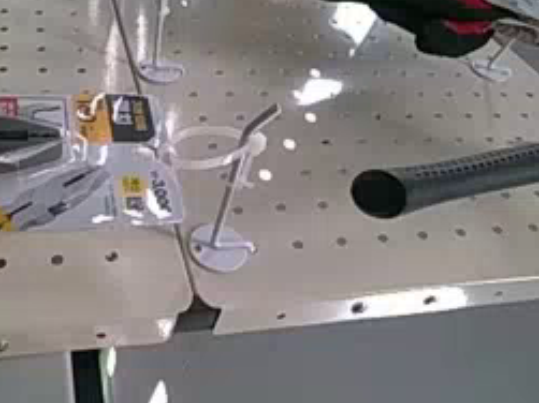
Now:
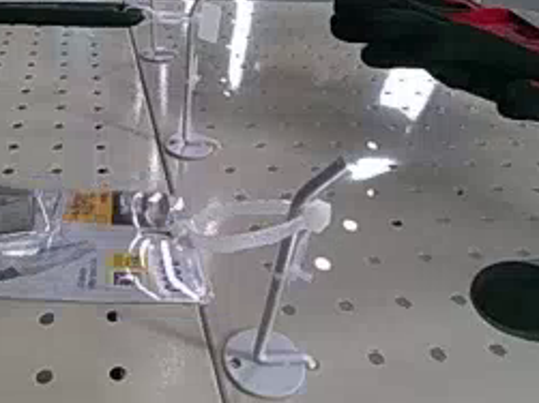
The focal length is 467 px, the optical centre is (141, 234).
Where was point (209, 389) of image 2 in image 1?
[177, 265]
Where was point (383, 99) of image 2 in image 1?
[329, 28]
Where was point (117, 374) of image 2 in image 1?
[110, 257]
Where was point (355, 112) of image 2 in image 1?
[303, 41]
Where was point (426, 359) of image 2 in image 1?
[332, 245]
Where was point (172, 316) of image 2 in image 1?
hidden
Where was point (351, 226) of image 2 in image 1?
[289, 145]
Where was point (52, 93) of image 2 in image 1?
[30, 15]
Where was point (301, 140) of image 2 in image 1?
[255, 67]
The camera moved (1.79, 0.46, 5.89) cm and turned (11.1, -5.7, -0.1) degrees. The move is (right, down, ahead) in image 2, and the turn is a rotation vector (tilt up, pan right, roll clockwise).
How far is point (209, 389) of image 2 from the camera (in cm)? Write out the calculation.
Match in image 1: (177, 265)
Lens distortion: small
Without the rotation = (177, 265) rotated by (-11.1, 5.7, 0.1) degrees = (226, 359)
Parallax in y = 359 - 389 = -30 px
Pixels from centre = 359 - 234 = 125 px
Depth = (focal length * move down - pixels from centre * move ahead) / parallax = (467 * 0.46 - 125 * 5.89) / (-30) = (214.82 - 736.25) / (-30) = -521.43 / (-30) = 17.4 cm
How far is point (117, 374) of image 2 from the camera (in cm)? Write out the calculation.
Match in image 1: (110, 257)
Lens distortion: small
Without the rotation = (110, 257) rotated by (-11.1, 5.7, 0.1) degrees = (156, 350)
Parallax in x = 156 - 117 = 39 px
Pixels from centre = 156 - 141 = 15 px
Depth = (focal length * move right - pixels from centre * move ahead) / parallax = (467 * 1.79 - 15 * 5.89) / 39 = (835.93 - 88.35) / 39 = 747.58 / 39 = 19.2 cm
